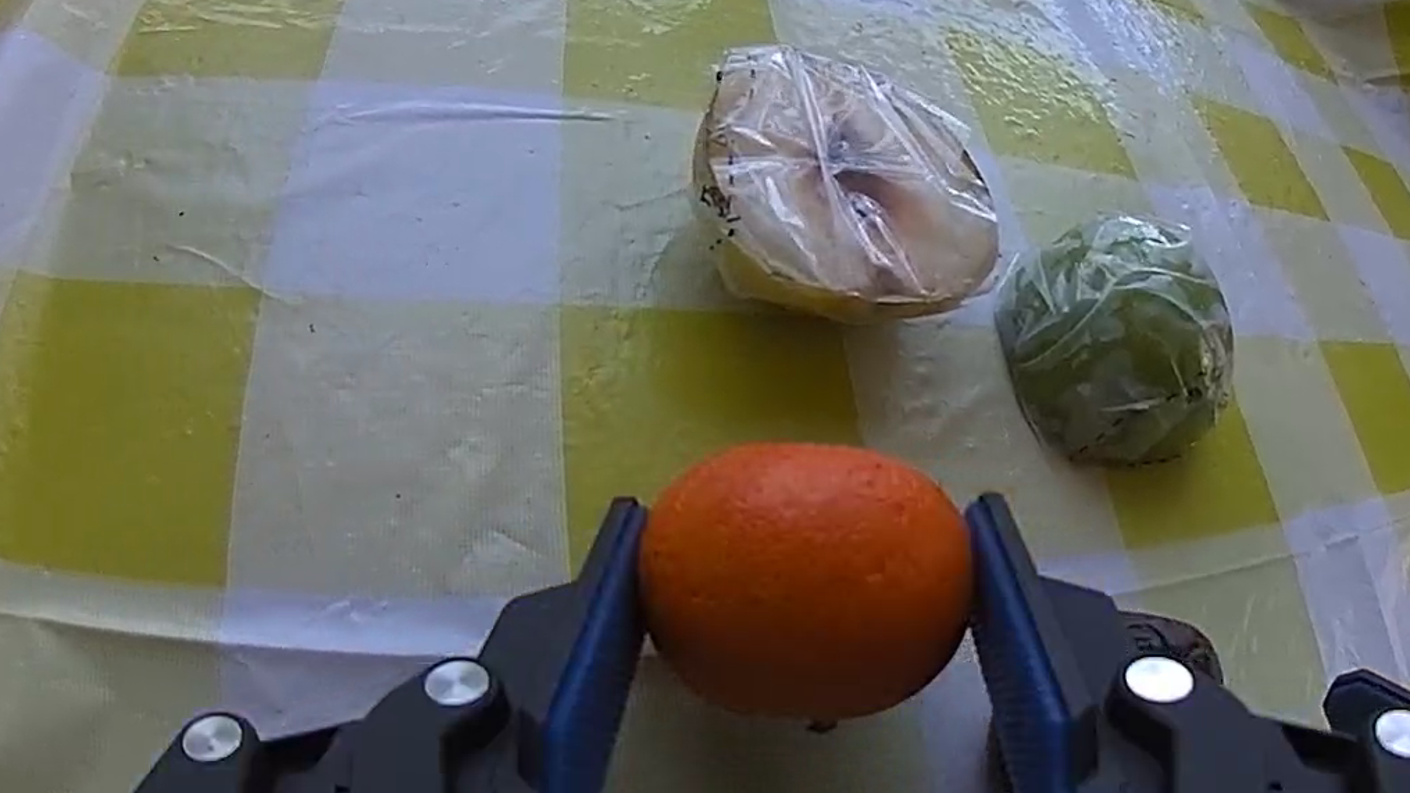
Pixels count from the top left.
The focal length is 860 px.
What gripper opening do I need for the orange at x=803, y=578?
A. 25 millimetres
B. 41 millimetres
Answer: B
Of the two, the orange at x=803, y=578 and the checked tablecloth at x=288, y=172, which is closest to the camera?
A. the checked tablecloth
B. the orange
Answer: B
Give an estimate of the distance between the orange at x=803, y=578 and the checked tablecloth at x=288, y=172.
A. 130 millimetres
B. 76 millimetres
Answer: A
